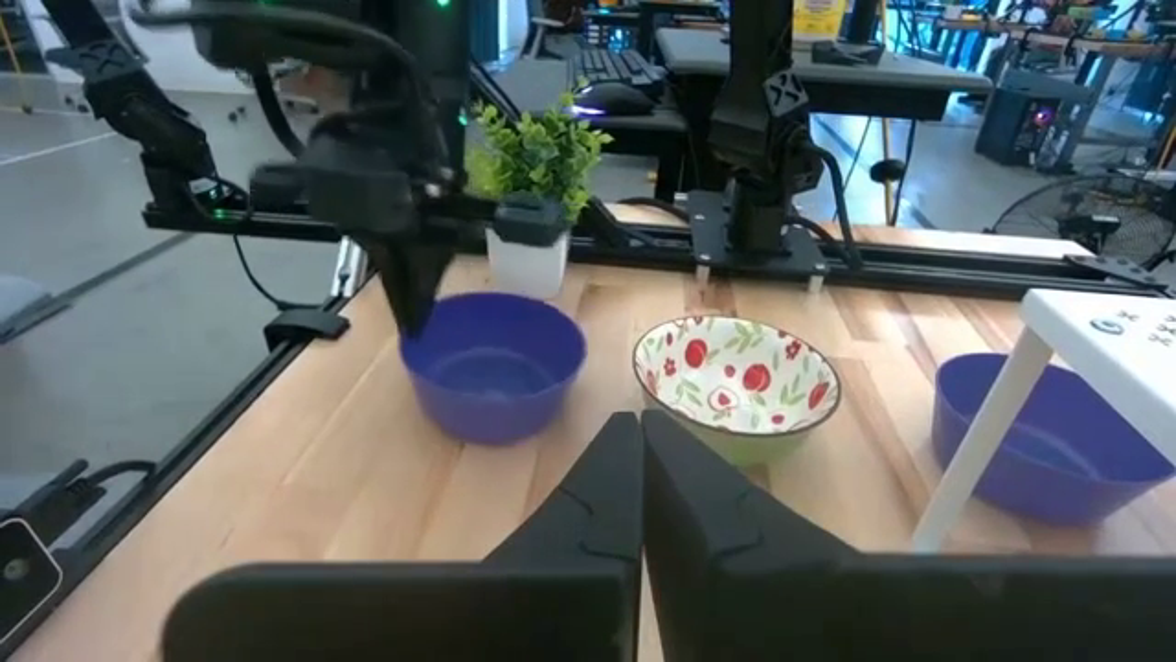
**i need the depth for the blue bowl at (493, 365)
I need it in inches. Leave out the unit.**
17

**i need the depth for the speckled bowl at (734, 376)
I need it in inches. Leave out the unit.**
16

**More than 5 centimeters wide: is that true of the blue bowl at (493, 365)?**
Yes

